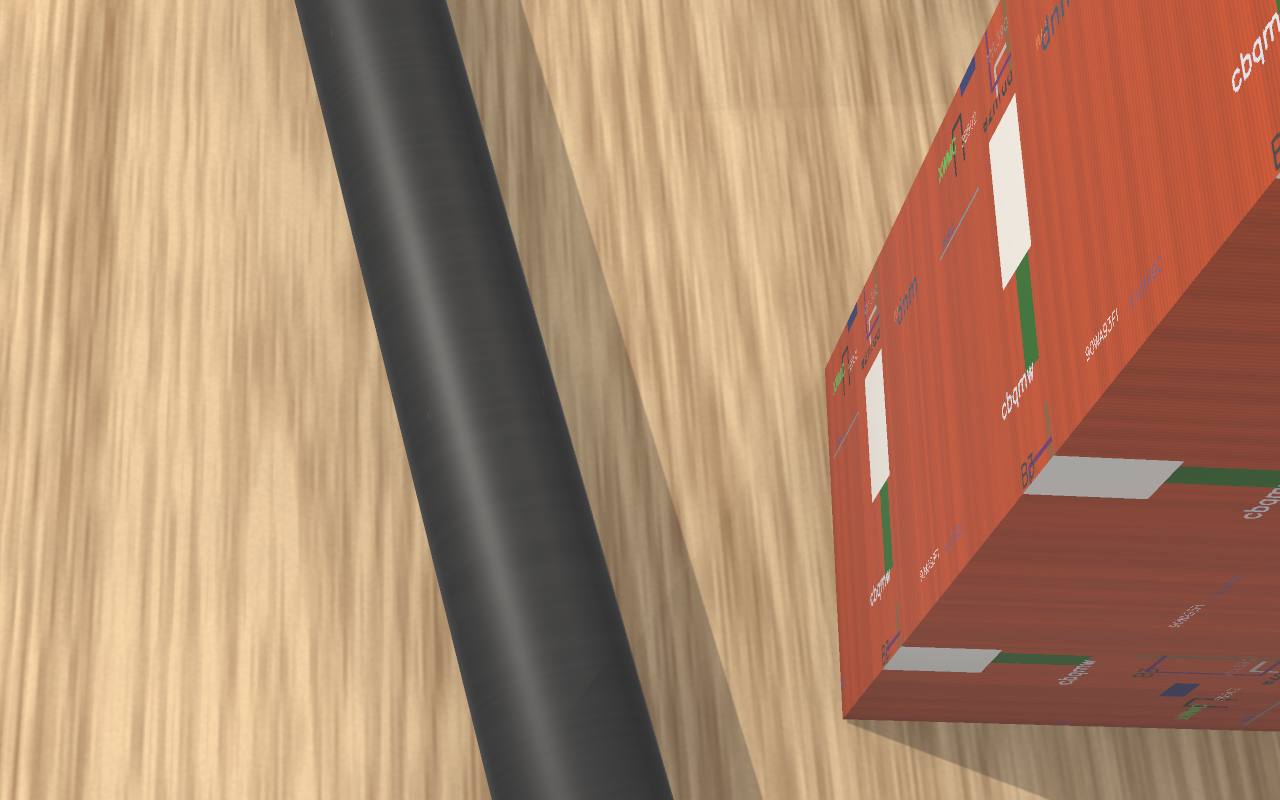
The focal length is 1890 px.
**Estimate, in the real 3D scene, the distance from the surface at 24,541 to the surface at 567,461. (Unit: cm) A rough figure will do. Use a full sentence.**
Measured in 3D, the distance from the surface at 24,541 to the surface at 567,461 is 8 cm.

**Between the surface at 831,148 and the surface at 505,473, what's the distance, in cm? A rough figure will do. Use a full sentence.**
The estimated distance from the surface at 505,473 to the surface at 831,148 is 10 cm.

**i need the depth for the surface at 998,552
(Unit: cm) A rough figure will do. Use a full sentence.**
Looking through the camera, the surface at 998,552 is about 22 cm away.

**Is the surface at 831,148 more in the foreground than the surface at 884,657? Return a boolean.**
False

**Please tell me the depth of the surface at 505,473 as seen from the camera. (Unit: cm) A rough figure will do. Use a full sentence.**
The surface at 505,473 appears at a camera distance of 27 cm.

